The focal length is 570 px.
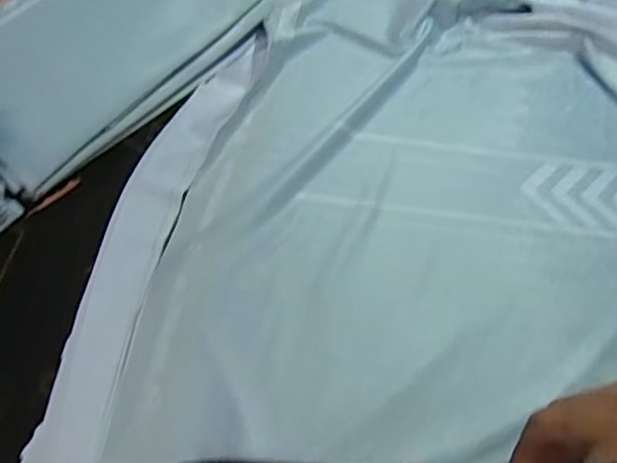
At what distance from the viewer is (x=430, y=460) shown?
394 millimetres

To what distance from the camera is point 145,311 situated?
17.21 inches

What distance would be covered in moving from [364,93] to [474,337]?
0.271 m

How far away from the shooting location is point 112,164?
51.8 centimetres

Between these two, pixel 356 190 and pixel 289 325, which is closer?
pixel 289 325

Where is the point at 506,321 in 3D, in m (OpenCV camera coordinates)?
(0.160, 0.074, 0.479)

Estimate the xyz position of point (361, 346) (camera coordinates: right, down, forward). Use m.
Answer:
(0.041, 0.091, 0.452)

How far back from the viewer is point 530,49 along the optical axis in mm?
652

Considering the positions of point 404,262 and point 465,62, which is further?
point 465,62

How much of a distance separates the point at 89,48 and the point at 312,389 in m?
0.376

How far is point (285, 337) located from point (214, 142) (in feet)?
0.677

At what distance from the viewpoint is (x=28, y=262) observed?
1.513ft

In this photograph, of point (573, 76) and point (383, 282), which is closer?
point (383, 282)

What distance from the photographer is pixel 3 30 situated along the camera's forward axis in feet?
1.726

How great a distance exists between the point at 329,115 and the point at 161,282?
241mm

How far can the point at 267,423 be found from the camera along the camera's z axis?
1.308 ft

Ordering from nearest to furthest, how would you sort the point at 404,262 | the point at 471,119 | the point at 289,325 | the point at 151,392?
the point at 151,392, the point at 289,325, the point at 404,262, the point at 471,119

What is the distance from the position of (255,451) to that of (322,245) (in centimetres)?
18.3

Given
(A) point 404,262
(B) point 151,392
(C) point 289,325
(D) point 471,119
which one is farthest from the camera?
(D) point 471,119

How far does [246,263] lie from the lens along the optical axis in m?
0.472

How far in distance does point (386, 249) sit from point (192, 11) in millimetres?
300

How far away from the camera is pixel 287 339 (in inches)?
17.53

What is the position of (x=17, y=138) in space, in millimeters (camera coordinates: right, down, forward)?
(-251, -80, 475)
